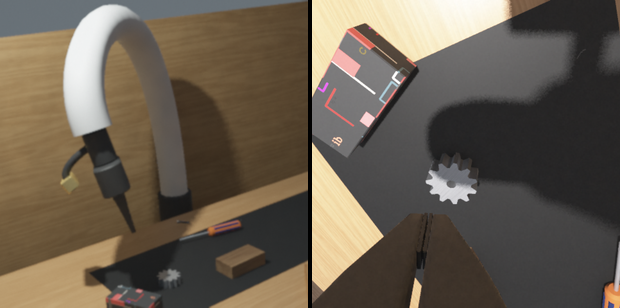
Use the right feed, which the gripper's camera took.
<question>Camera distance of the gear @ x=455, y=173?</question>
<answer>23.0 centimeters</answer>
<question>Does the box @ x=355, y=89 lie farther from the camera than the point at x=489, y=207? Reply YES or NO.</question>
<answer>NO</answer>
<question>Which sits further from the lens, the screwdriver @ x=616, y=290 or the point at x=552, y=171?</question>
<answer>The screwdriver @ x=616, y=290</answer>
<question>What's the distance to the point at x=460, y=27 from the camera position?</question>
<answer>18.6 centimeters</answer>
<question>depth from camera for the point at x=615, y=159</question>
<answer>22.5 centimeters</answer>
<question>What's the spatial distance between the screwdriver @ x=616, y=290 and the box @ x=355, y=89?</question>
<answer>30.5 centimeters</answer>
